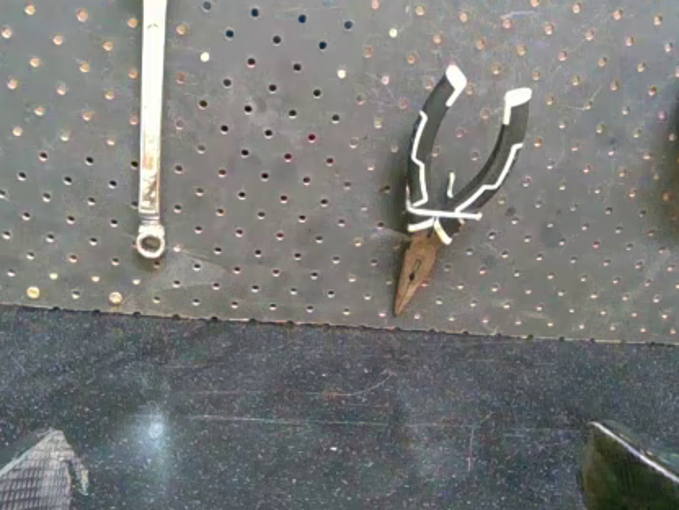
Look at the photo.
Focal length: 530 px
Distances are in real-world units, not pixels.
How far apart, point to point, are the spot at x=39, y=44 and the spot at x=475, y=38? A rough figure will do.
Approximately 24 cm
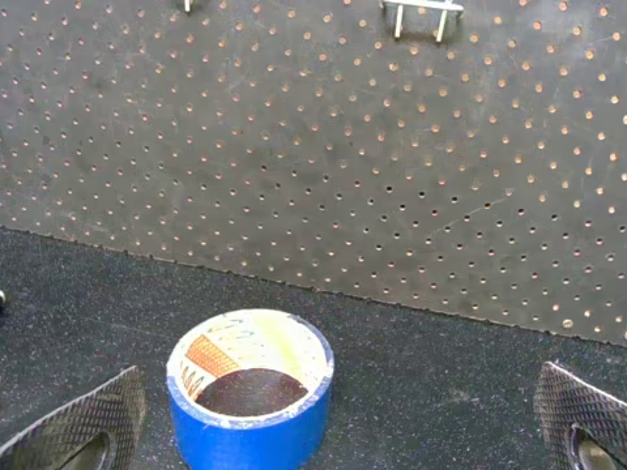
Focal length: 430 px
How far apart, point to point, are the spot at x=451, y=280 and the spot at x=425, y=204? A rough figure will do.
Approximately 7 cm
